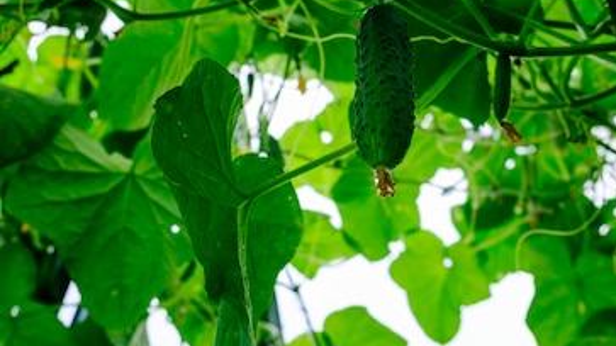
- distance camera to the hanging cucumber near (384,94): 68.0 cm
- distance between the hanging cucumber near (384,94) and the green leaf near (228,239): 18.8 cm
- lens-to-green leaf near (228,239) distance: 82.5 cm
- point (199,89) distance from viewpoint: 81.8 cm
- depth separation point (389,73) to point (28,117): 34.7 cm
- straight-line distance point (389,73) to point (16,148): 41.9 cm
